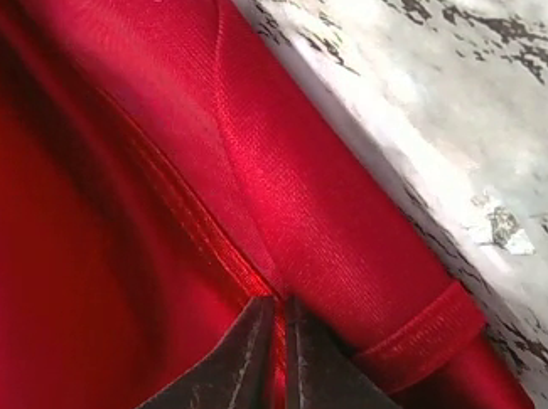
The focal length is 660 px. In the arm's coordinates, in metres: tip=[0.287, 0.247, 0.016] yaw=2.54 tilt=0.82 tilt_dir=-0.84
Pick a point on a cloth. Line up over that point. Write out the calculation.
Cloth: pixel (127, 172)
Going straight down, the gripper lands at: (302, 298)
Error right in the picture ≈ -0.047 m
Error up in the picture ≈ 0.019 m
Picture right, in the arm's axes = (cos(yaw), sin(yaw)) = (cos(2.54), sin(2.54)) = (-0.824, 0.566)
Picture up, in the arm's axes = (-sin(yaw), cos(yaw)) = (-0.566, -0.824)
Move = error right × picture right + error up × picture up = -0.047 × (-0.824, 0.566) + 0.019 × (-0.566, -0.824) = (0.028, -0.042) m
Target = tip + move = (0.287, 0.247) + (0.028, -0.042) = (0.315, 0.205) m
Length of the move = √(0.028² + (-0.042)²) = 0.050 m
Already lined up (within 0.02 m)? 0.050 ≥ 0.02, so no
